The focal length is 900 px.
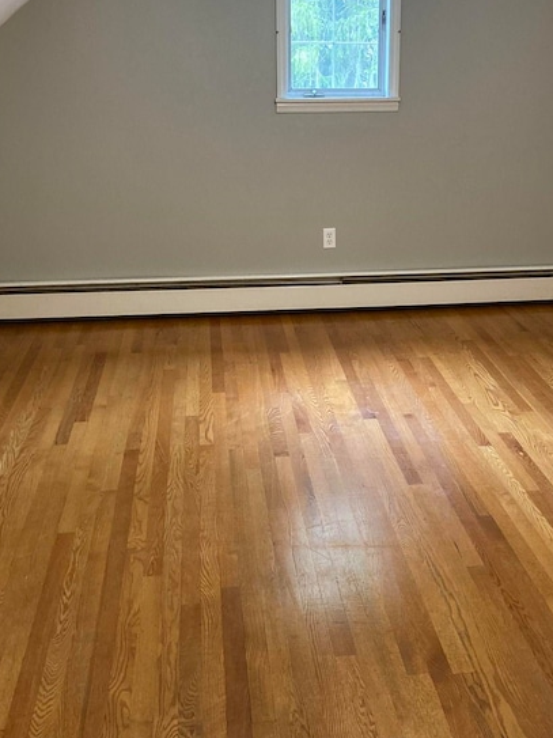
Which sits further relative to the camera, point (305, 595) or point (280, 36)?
point (280, 36)

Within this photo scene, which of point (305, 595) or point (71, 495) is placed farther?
point (71, 495)

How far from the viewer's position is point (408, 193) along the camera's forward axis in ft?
15.0

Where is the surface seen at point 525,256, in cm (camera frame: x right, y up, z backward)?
(134, 61, -474)

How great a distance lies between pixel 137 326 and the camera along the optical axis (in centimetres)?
454

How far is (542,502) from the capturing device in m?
2.87

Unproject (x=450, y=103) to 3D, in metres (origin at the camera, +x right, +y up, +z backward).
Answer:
(0.88, 1.35, -4.44)

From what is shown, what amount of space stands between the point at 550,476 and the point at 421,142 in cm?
212

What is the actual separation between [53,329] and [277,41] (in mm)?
1801

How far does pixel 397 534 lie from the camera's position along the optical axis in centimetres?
271

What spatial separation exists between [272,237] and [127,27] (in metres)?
1.23

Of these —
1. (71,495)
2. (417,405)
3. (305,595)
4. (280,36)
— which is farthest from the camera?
(280,36)

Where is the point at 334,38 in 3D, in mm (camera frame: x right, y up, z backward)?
(291, 1656, -4385)

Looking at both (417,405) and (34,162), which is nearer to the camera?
(417,405)

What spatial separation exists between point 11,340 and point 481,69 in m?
2.69

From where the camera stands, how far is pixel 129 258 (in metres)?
4.58

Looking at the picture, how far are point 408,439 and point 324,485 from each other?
47 cm

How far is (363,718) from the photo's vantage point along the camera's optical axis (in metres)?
2.03

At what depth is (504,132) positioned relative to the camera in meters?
4.51

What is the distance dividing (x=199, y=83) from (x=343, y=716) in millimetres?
3179

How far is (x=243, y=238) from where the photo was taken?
458 cm

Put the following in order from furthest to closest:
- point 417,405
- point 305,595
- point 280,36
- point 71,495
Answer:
point 280,36
point 417,405
point 71,495
point 305,595

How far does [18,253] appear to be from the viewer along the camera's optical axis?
4506mm
